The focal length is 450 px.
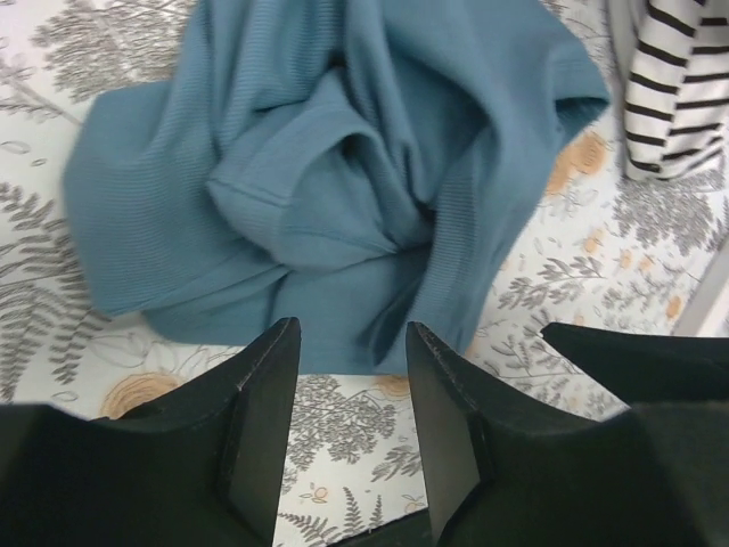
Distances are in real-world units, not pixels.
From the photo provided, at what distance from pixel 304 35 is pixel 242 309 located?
0.13 meters

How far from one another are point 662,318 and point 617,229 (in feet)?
0.37

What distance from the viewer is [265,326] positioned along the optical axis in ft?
0.76

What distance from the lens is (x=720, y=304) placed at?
403 mm

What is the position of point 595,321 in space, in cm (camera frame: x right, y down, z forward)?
(19.3, 3.6, 35.7)

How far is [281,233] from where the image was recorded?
6.86 inches

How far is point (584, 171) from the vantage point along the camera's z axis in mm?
323

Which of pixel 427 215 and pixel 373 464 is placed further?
pixel 373 464

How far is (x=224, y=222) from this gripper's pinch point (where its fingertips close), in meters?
0.07

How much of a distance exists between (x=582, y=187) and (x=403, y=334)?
0.627 feet

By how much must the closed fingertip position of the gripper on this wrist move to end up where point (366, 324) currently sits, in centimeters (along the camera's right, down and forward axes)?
(0.7, 0.7, 9.1)

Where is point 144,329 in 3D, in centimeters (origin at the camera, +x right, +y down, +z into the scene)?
(-10.0, 2.5, 21.1)

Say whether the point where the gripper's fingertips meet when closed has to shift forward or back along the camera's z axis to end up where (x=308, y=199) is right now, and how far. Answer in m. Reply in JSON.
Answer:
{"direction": "forward", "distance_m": 0.032}

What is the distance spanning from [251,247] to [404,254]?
0.08m

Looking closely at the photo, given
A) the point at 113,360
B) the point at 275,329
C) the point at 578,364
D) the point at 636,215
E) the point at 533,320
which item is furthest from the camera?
the point at 636,215

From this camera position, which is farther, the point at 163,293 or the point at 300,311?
the point at 300,311

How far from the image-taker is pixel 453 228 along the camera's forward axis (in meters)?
0.20

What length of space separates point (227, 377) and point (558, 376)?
32.2 cm

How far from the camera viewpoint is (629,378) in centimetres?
21.3

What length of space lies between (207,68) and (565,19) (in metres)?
0.25

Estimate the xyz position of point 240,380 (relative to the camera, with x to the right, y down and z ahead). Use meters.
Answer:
(-0.024, 0.021, 0.093)

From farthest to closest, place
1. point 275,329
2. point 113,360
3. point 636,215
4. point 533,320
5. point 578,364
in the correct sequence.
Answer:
point 636,215 > point 533,320 > point 578,364 > point 113,360 > point 275,329

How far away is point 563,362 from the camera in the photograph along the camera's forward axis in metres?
0.35

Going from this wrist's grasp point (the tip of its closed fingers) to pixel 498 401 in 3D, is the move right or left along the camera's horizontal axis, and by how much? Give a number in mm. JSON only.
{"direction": "right", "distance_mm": 27}

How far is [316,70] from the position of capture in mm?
180

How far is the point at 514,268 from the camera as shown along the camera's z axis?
0.31 m

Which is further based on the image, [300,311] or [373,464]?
[373,464]
